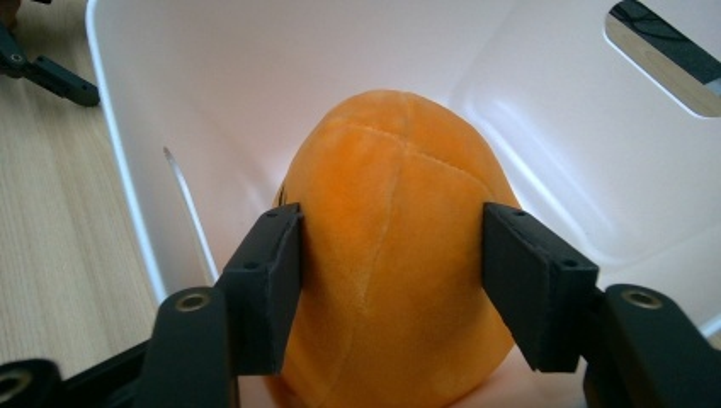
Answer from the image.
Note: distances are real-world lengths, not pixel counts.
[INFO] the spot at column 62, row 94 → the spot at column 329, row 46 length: 7.6in
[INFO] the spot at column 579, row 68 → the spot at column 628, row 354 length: 9.2in
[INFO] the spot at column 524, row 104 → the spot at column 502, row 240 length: 8.8in
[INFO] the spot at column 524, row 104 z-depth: 10.7in
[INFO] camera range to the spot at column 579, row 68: 9.2in
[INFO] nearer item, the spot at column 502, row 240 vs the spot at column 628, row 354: The spot at column 628, row 354
